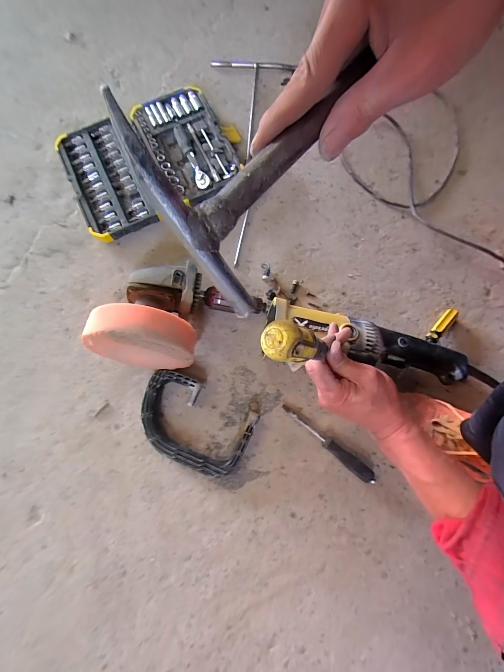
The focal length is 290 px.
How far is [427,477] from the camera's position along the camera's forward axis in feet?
0.98

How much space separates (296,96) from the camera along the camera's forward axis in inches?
7.07

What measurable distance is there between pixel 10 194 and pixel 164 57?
1.432 feet

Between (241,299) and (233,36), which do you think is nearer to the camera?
(241,299)

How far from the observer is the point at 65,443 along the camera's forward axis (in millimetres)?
457

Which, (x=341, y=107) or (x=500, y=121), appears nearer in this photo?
(x=341, y=107)

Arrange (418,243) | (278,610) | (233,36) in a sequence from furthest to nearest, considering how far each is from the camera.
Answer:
1. (233,36)
2. (418,243)
3. (278,610)

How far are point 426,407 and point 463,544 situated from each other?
19.7 centimetres

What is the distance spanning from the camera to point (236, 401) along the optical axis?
1.570 feet

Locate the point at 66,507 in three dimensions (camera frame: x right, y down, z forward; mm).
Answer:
(-287, 265, 437)

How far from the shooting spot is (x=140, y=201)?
534 mm

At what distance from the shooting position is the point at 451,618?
0.42m

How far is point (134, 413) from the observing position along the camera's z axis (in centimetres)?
46.8

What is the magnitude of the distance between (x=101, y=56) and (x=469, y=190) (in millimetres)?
817

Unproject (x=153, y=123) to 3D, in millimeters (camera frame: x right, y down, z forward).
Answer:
(-193, -412, 572)

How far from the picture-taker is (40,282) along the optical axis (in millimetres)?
519

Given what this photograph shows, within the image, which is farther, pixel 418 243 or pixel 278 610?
pixel 418 243

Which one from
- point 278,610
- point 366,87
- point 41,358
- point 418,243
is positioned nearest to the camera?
point 366,87

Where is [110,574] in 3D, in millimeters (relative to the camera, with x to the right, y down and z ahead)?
(-210, 355, 418)

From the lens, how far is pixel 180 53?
0.64 meters

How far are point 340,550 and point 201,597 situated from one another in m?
0.21

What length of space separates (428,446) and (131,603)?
46.1 cm

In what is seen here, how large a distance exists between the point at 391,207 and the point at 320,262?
0.603 feet
